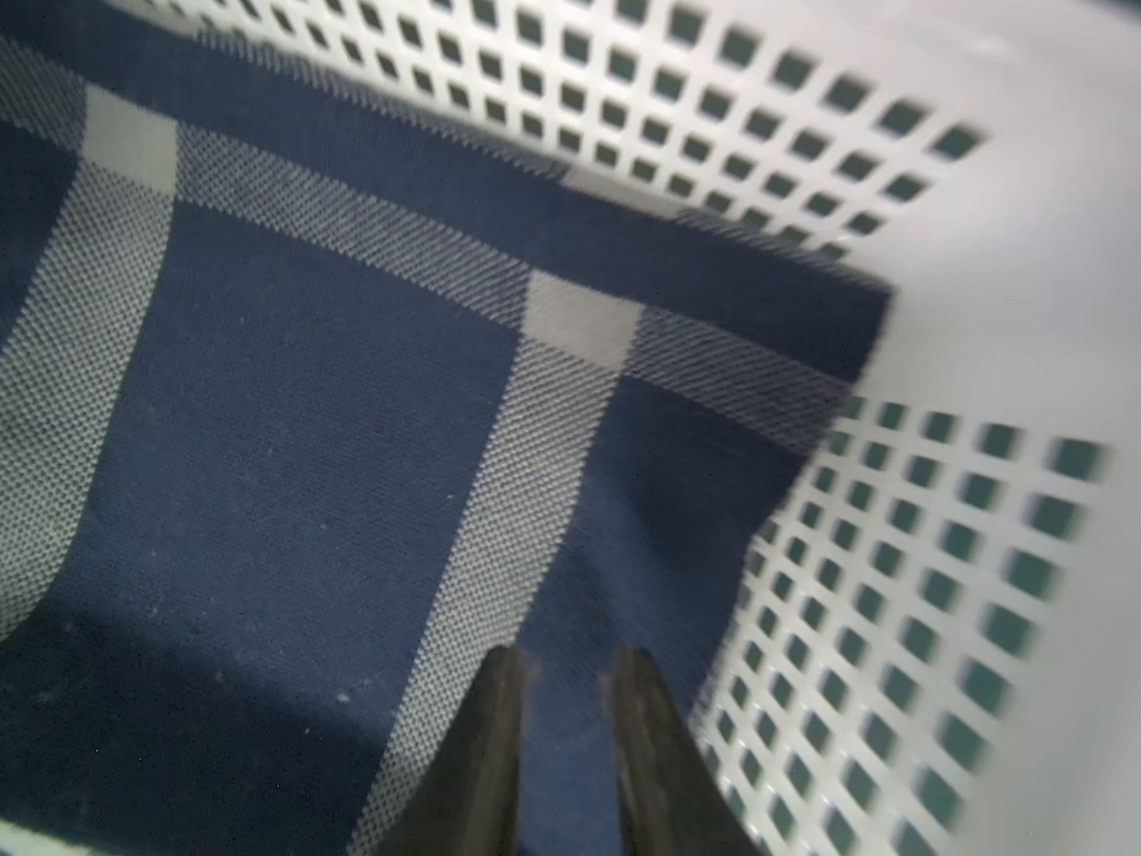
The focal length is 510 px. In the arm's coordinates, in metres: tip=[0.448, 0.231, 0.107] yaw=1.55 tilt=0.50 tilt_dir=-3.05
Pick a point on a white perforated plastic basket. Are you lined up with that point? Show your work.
White perforated plastic basket: at (1091, 546)
Spot straight below the gripper: (571, 594)
Error right in the picture: about 0.085 m
Error up in the picture: about 0.029 m
Picture right, in the arm's axes = (cos(yaw), sin(yaw)) = (cos(1.55), sin(1.55)) = (0.021, 1.000)
Picture up, in the arm's axes = (-sin(yaw), cos(yaw)) = (-1.000, 0.021)
Move = error right * picture right + error up * picture up = 0.085 * (0.021, 1.000) + 0.029 * (-1.000, 0.021) = (-0.027, 0.086) m
New position = tip + move = (0.448, 0.231) + (-0.027, 0.086) = (0.421, 0.317) m
Length of the move = sqrt((-0.027)^2 + 0.086^2) = 0.090 m
Lined up (within 0.02 m)? 0.090 >= 0.02, so no
